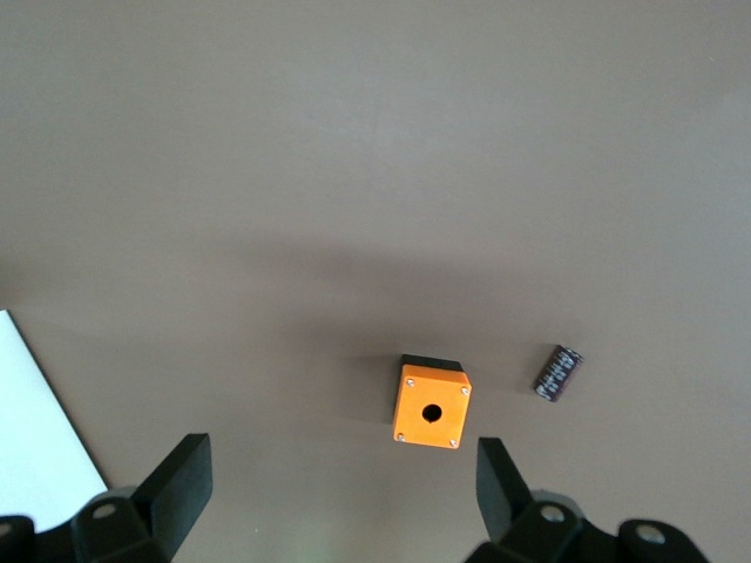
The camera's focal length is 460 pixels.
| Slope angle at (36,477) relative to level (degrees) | 83° |
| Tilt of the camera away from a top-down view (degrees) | 13° |
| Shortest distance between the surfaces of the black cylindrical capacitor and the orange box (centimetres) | 9.0 cm |
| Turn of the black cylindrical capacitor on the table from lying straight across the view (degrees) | 61° |
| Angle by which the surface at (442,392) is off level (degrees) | 2° |
